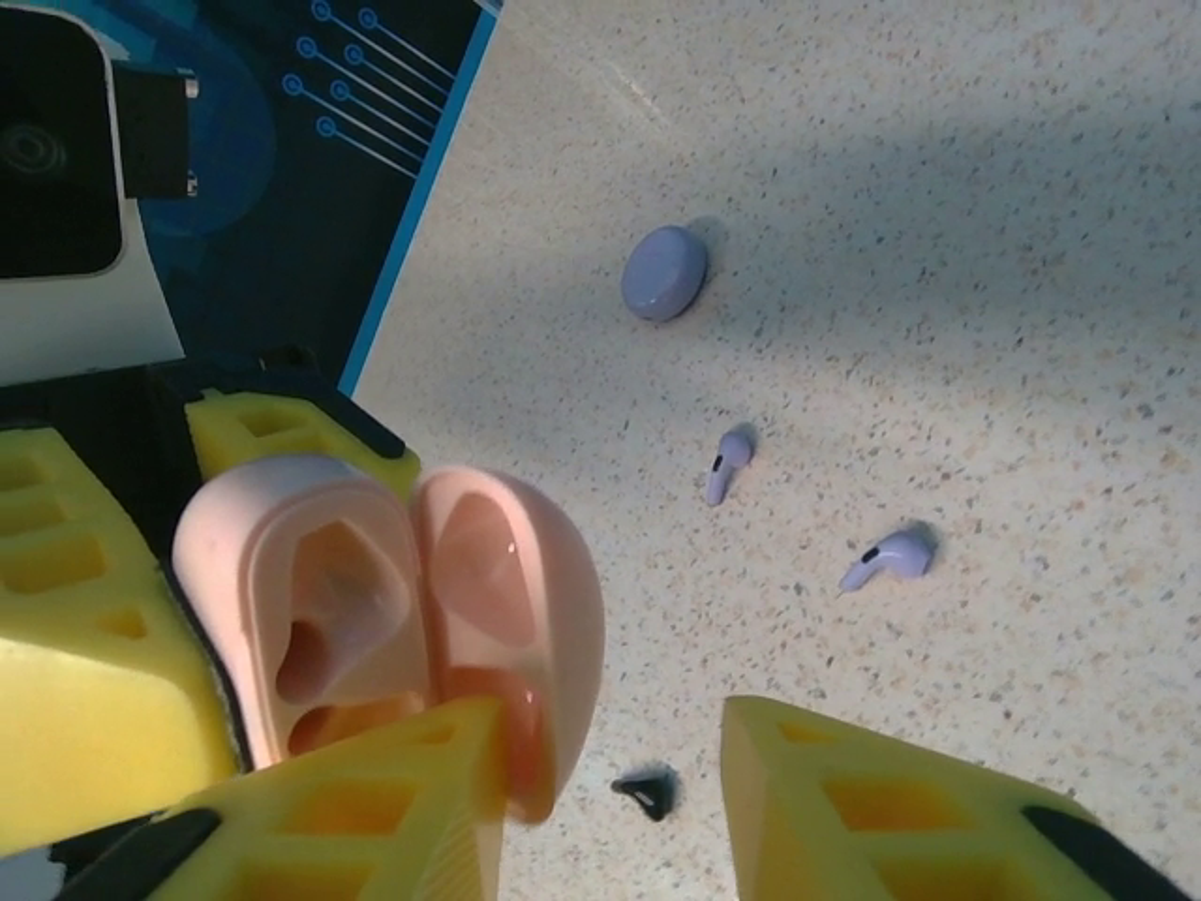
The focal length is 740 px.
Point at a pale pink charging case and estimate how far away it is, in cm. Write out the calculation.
Position in the image: (351, 610)
Opposite edges: (179, 580), (601, 665)
Span in pixels = sqrt((601 - 179)^2 + (665 - 580)^2) = 430 px
True span: about 4.8 cm
Depth = focal length * true span / span in pixels = 740 * 4.8 / 430 = 8.3 cm
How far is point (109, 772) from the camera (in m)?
0.08
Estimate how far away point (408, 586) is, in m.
0.08
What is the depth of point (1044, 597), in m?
0.21
